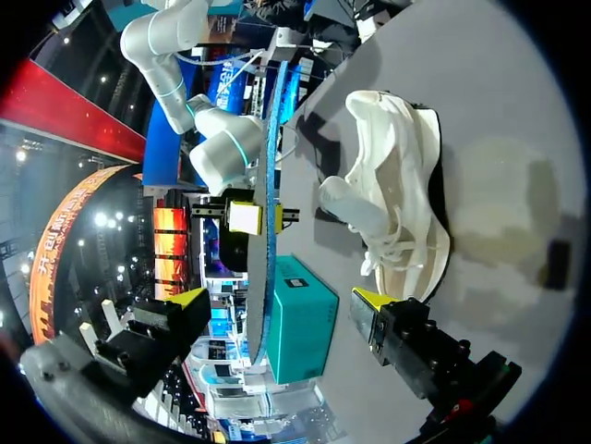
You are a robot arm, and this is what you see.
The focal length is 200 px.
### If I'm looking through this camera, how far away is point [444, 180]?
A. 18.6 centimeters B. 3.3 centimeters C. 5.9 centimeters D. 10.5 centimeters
A

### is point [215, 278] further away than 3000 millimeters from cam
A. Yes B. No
A

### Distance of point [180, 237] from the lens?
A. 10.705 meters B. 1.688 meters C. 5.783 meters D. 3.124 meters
C

